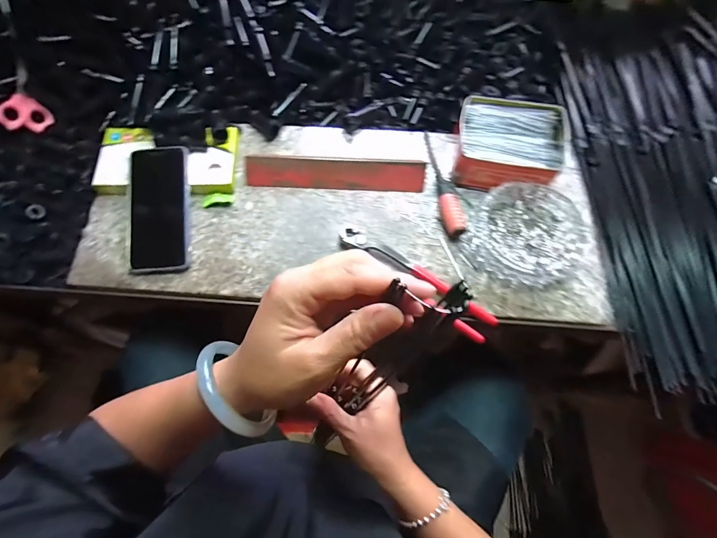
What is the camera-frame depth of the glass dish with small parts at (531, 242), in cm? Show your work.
Opposite edges: (462, 237), (587, 237)
Actual size parallel to the image plane ≈ 14.6 cm
Size in pixels = 587 − 462 = 125 px
Focal length ≈ 340 px
Depth = focal length × actual size / size in pixels = 340 × 14.6 / 125 = 39.7 cm
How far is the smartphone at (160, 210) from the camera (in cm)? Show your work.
Opposite edges: (160, 147), (159, 273)
Actual size parallel to the image plane ≈ 15.2 cm
Size in pixels = √((160 − 159)² + (273 − 147)²) = 126 px
Depth = focal length × actual size / size in pixels = 340 × 15.2 / 126 = 41.0 cm
